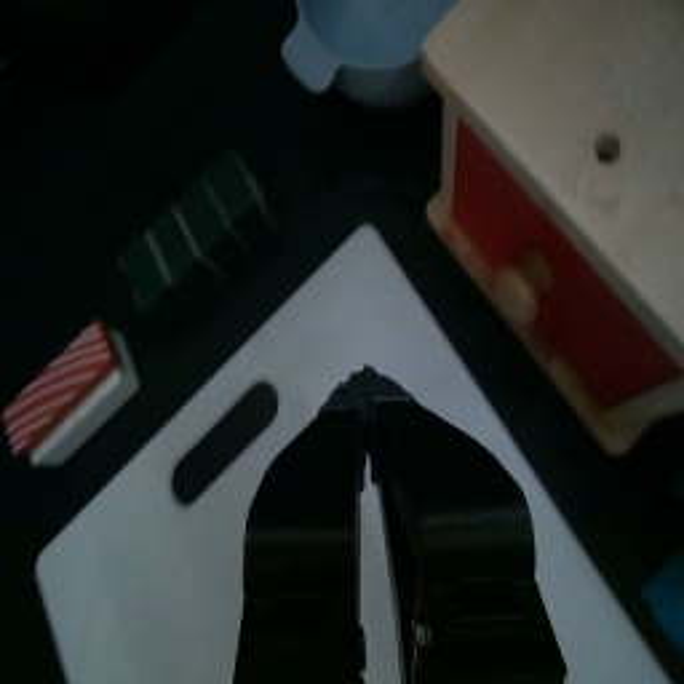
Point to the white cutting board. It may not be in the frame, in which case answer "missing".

(x=161, y=575)

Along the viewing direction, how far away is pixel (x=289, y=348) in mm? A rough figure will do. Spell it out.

Two hundred eighty-six millimetres.

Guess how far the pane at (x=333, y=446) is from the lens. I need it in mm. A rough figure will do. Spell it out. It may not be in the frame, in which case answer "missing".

missing

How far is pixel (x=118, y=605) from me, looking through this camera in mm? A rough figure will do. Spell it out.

Two hundred seventy-four millimetres.

